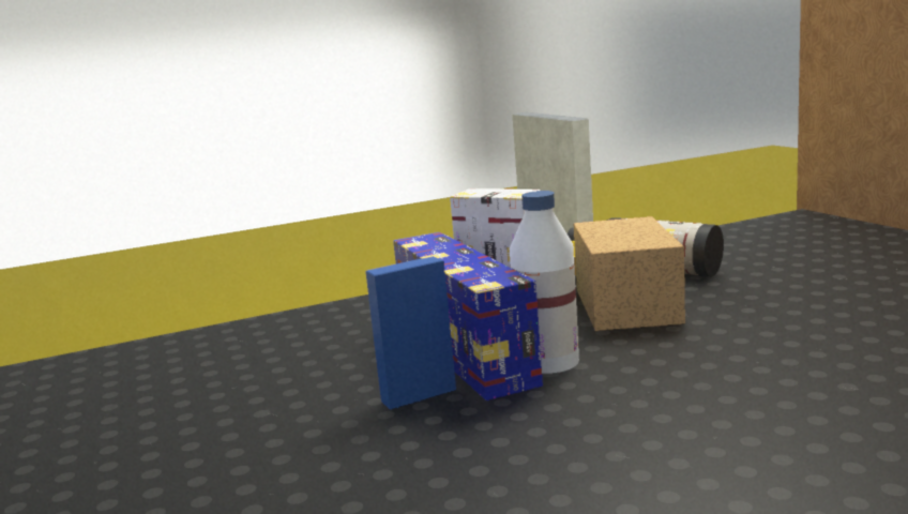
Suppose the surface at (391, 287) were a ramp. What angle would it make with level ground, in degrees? 90
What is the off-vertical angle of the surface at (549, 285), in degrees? 0
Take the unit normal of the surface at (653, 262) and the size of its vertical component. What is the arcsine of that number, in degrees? 0
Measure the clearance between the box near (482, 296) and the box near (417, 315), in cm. 1.4
